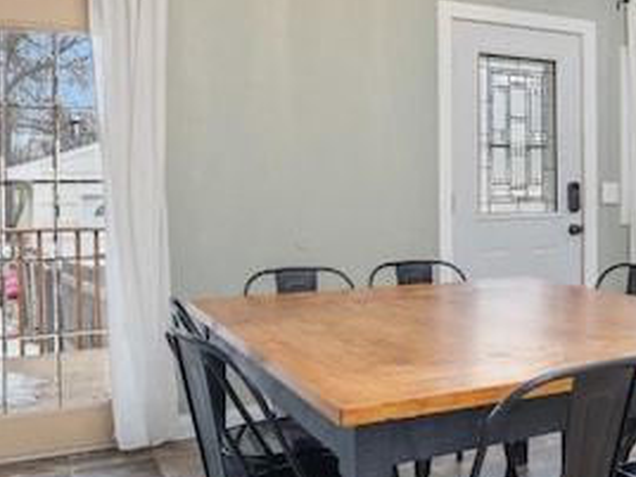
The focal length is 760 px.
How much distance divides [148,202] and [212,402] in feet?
6.45

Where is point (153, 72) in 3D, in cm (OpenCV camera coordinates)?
(-71, -74, 351)

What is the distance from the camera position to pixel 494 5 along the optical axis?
4240 mm

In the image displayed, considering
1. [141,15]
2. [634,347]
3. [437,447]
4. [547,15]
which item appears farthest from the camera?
[547,15]

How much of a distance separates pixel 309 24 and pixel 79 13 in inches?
41.5

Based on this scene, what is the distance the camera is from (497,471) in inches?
120

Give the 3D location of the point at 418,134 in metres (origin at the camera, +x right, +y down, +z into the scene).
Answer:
(0.56, -0.57, 4.10)

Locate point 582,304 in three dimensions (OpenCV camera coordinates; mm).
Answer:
(862, 216, 2379)

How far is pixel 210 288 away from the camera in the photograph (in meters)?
3.76

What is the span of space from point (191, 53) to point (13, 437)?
1.87 meters

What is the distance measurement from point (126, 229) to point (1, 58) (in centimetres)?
90

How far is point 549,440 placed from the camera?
135 inches

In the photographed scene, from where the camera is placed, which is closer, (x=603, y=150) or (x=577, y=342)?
(x=577, y=342)

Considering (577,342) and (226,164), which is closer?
(577,342)

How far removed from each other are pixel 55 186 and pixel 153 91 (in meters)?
0.61

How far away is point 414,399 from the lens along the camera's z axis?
135 centimetres

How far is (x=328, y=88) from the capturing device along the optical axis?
154 inches

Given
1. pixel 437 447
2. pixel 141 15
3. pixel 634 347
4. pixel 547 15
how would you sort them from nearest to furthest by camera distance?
pixel 437 447, pixel 634 347, pixel 141 15, pixel 547 15

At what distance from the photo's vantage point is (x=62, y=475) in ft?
11.0

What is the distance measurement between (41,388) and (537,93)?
10.0 ft

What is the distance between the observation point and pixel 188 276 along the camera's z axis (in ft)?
12.2

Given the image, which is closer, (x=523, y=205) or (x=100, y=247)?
(x=100, y=247)

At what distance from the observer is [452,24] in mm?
4143
